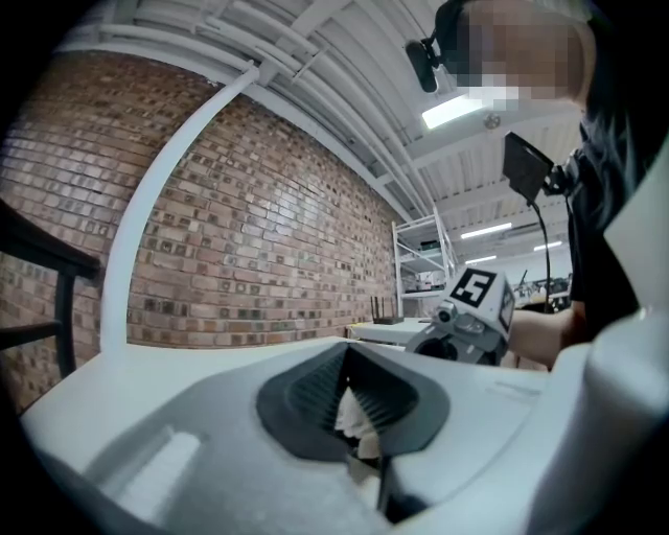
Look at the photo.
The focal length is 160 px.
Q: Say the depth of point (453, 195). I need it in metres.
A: 2.6 m from the camera.
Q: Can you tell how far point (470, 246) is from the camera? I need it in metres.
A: Its depth is about 4.0 m.
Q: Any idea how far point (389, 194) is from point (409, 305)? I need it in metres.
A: ~1.6 m
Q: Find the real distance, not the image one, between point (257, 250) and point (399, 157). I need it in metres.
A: roughly 2.2 m
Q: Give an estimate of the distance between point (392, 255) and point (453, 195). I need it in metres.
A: It comes to 2.2 m.
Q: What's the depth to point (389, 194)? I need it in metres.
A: It's about 2.2 m away.
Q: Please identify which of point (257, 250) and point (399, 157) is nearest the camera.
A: The nearer one is point (257, 250).
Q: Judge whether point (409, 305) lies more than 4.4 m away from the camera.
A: no
